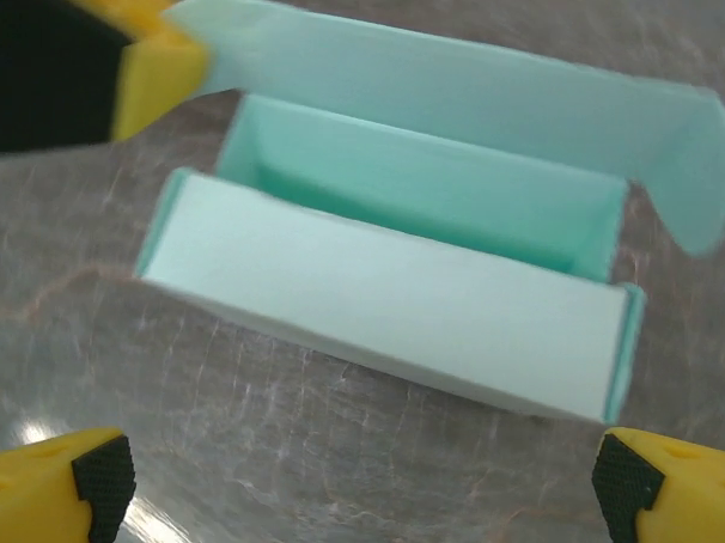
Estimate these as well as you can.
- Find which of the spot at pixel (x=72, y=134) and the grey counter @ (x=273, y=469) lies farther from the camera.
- The grey counter @ (x=273, y=469).
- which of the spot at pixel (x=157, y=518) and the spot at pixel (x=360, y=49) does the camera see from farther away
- The spot at pixel (x=157, y=518).
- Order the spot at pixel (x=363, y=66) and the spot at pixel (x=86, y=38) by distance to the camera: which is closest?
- The spot at pixel (x=86, y=38).
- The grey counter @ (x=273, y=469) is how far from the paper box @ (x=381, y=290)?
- 13.5 cm.
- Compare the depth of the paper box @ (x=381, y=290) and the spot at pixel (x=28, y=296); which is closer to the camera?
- The paper box @ (x=381, y=290).
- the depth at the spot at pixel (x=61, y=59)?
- 11.9 cm.
